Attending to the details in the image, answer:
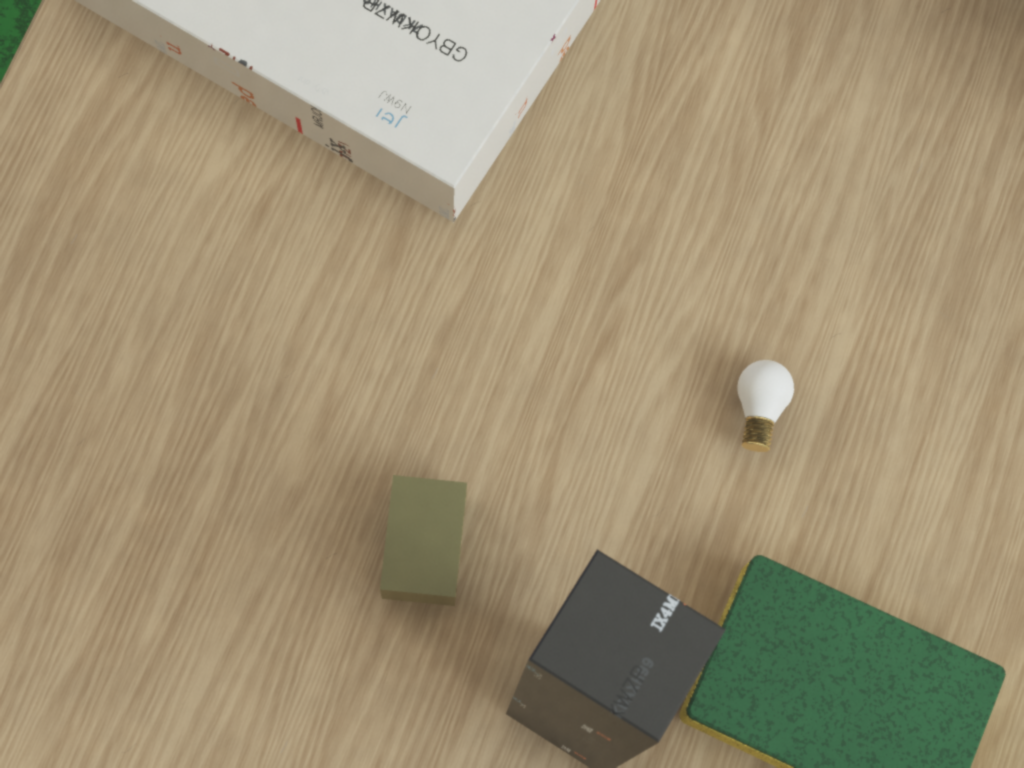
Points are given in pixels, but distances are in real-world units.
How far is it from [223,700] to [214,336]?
15.0 centimetres

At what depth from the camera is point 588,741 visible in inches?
24.14

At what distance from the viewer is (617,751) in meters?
0.59

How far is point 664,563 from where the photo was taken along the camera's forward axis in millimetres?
715

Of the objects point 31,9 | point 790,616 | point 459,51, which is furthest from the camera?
point 31,9

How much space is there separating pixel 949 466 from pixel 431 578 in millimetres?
222

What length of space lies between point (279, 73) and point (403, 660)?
0.800ft

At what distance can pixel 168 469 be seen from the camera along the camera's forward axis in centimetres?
71.7

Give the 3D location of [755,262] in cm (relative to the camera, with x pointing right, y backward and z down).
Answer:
(10.4, -75.1, -5.2)

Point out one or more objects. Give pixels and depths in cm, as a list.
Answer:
- bulb (763, 401): 71.4 cm
- block (423, 540): 68.9 cm

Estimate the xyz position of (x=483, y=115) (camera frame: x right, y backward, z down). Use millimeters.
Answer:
(-12, -720, -110)

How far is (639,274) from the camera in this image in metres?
0.75

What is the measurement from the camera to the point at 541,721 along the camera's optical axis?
2.112 ft

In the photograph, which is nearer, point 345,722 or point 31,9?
point 345,722

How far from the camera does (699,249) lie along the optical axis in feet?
2.47

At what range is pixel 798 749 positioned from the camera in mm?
670

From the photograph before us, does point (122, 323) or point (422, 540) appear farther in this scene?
point (122, 323)

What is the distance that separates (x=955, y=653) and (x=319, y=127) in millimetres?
334
